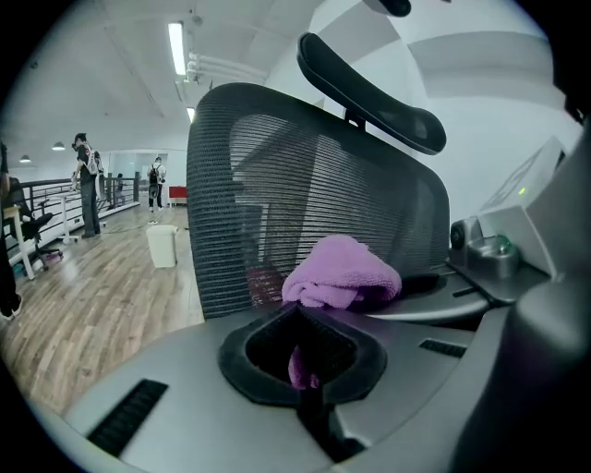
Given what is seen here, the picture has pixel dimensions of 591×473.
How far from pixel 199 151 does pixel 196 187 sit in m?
0.04

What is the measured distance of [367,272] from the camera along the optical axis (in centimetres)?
9.7

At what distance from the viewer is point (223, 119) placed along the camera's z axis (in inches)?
4.67

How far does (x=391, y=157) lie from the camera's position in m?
0.22

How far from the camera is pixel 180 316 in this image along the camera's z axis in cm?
76.6

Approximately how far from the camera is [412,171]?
0.24 metres

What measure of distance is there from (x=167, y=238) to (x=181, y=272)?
398mm

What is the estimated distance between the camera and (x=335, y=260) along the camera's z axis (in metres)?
0.10

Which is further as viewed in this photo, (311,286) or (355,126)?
(355,126)

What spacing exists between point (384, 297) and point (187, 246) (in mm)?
2490

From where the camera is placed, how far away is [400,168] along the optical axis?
227 millimetres

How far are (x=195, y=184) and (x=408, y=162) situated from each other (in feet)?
1.27

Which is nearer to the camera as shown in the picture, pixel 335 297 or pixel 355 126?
pixel 335 297

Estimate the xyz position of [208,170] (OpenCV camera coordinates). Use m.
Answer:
(-0.087, -0.063, 0.117)

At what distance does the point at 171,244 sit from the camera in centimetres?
122.5

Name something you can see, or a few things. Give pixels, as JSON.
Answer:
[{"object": "white bin", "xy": [162, 247]}, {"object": "black headrest", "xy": [368, 91]}]

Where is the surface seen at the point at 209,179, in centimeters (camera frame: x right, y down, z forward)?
(-8.4, -5.3, 11.7)
